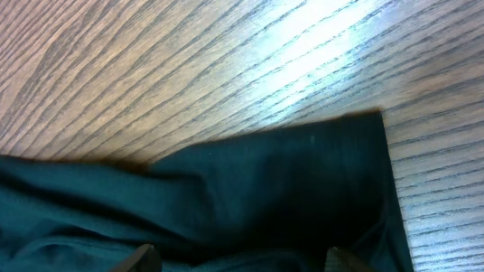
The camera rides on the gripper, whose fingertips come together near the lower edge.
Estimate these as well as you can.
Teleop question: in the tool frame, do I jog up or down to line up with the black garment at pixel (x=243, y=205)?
down
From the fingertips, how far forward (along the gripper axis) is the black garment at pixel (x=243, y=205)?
0.079 metres
